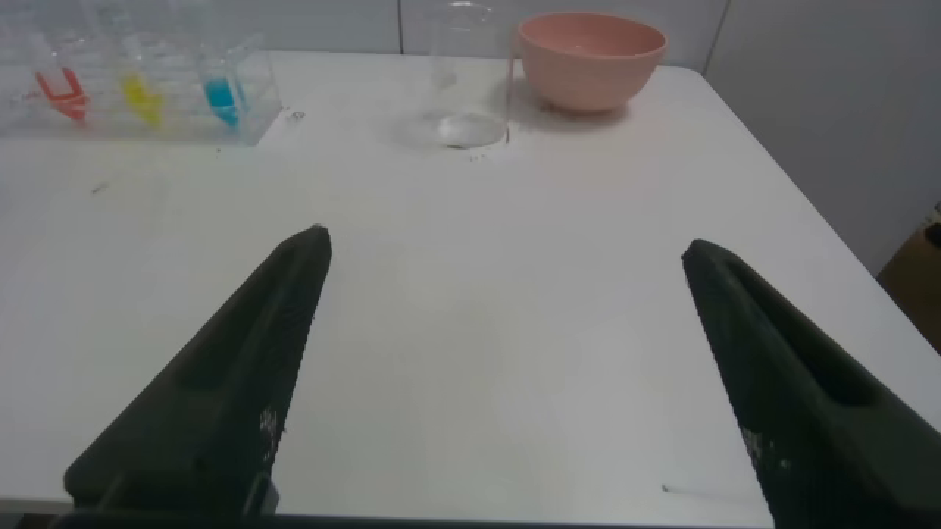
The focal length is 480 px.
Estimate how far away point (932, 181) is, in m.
0.70
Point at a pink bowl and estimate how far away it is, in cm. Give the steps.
Location: (580, 75)
Opposite edges: (522, 63), (657, 63)
Size in pixels = 657 − 522 = 135 px
True size ≈ 12.7 cm
Depth = focal length × true size / size in pixels = 480 × 12.7 / 135 = 45.2 cm
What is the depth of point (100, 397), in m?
0.24
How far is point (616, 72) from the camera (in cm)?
43.8
